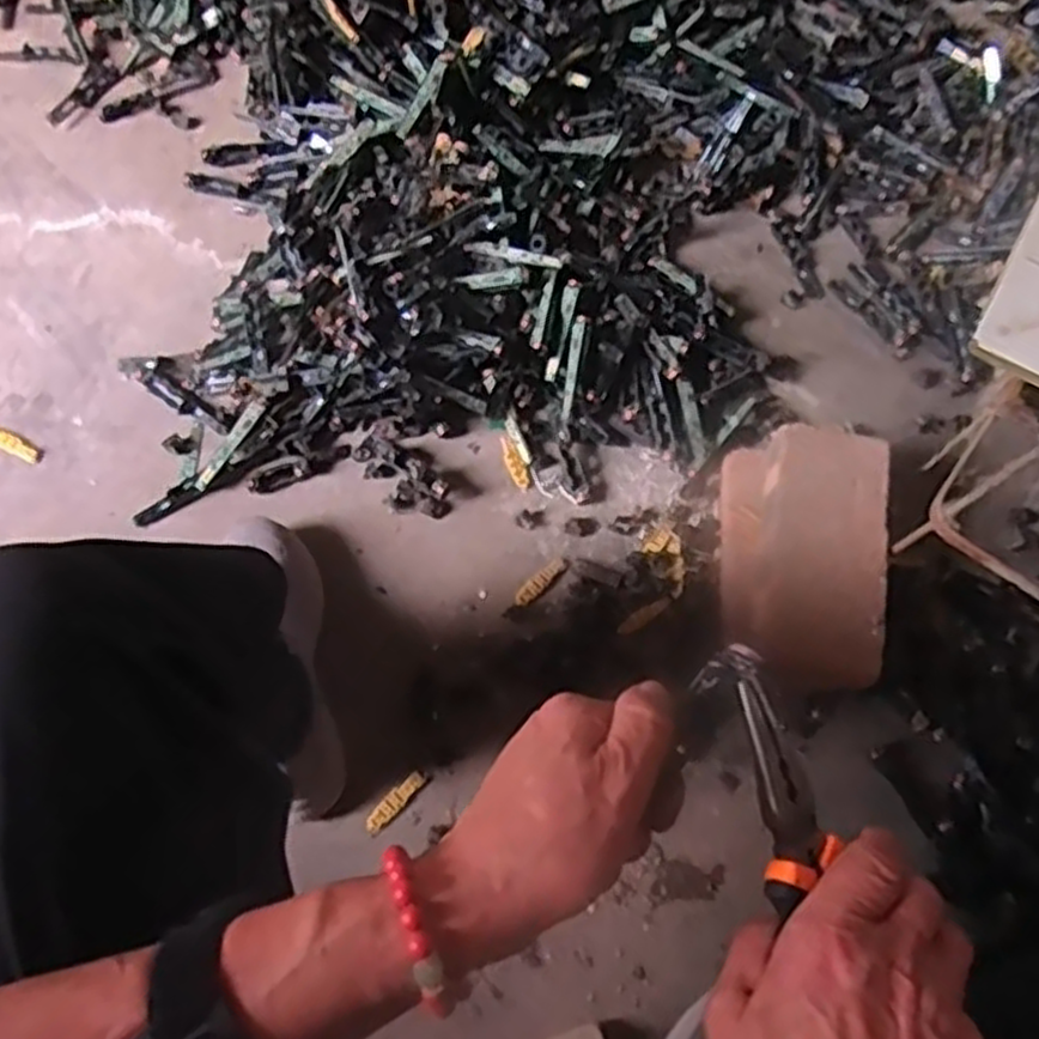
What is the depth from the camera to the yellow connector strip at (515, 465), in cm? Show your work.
Edges: (501, 435), (526, 489)
True size across the line of sight ≈ 5.9 cm
Size in the image = √((526 − 501)² + (489 − 435)²) = 60 px
Focal length ≈ 890 px
Depth = focal length × true size / size in the image = 890 × 5.9 / 60 = 87.5 cm
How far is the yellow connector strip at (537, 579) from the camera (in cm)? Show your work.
Edges: (514, 604), (565, 561)
True size across the line of sight ≈ 6.3 cm
Size in the image = √((565 − 514)² + (604 − 561)²) = 67 px
Depth = focal length × true size / size in the image = 890 × 6.3 / 67 = 83.7 cm
